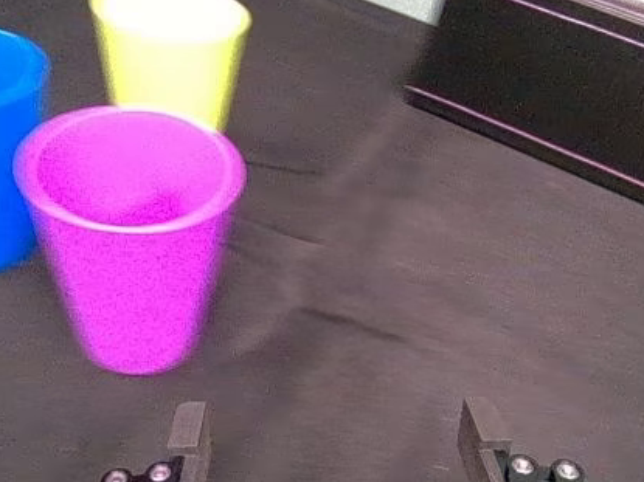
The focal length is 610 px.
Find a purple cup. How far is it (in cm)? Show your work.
Pixel: (129, 189)
Opposite edges: (79, 338), (147, 111)
Size in pixels = sqrt((147 - 79)^2 + (338 - 111)^2) = 237 px
Physical size ≈ 8.4 cm
Depth = focal length * physical size / size in pixels = 610 * 8.4 / 237 = 21.6 cm
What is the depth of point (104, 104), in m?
0.353
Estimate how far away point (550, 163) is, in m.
0.385
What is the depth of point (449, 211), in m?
0.334
